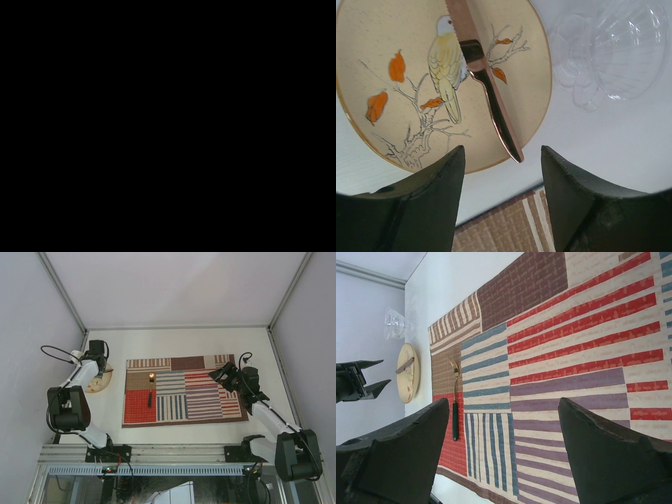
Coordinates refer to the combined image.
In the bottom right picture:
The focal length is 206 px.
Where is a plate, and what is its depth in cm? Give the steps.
Position in the image: (407, 372)
Edge pixels: (406, 343), (410, 401)
Span in the image = sqrt((410 - 406)^2 + (401 - 343)^2) = 58 px
Real span: about 19.2 cm
Distance = focal length * real span / span in the image = 206 * 19.2 / 58 = 68.2 cm
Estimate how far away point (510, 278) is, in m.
0.329
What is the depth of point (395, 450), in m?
0.075
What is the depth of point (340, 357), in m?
0.695
